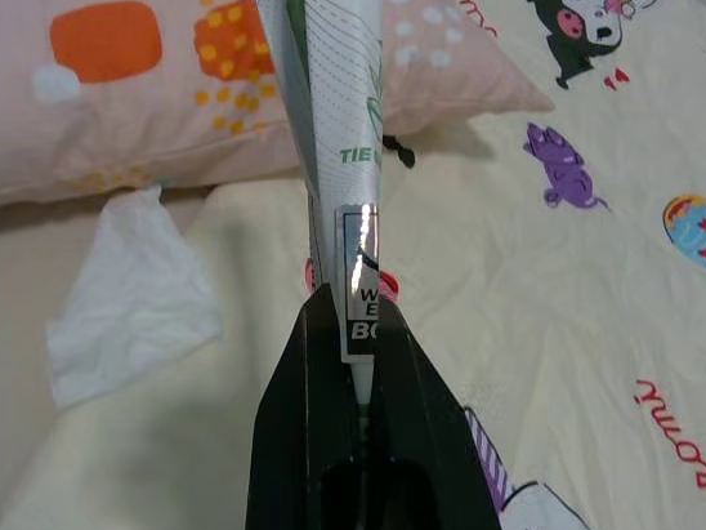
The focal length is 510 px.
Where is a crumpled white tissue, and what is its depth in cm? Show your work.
Pixel: (133, 301)
Edge pixels: (47, 330), (197, 251)
Apparent size = sqrt((197 - 47)**2 + (330 - 251)**2) = 170 px
Real size ~ 9.5 cm
Depth = focal length * real size / apparent size = 510 * 9.5 / 170 = 28.5 cm
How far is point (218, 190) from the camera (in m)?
0.37
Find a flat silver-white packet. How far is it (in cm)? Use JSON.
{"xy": [333, 71], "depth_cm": 7.5}
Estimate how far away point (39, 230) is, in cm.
36.2
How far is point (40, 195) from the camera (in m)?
0.32
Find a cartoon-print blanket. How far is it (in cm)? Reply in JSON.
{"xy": [558, 186], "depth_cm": 49.3}
